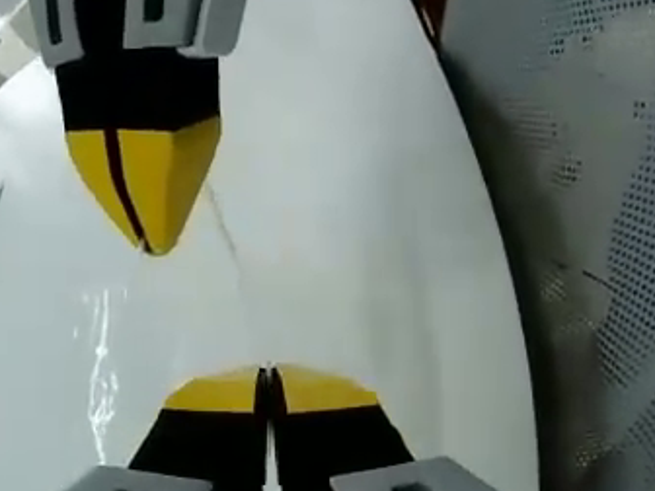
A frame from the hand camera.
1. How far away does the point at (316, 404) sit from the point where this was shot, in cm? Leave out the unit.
9.2
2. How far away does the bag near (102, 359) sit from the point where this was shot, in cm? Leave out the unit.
25.3
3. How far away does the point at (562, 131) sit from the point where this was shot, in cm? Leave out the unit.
16.8
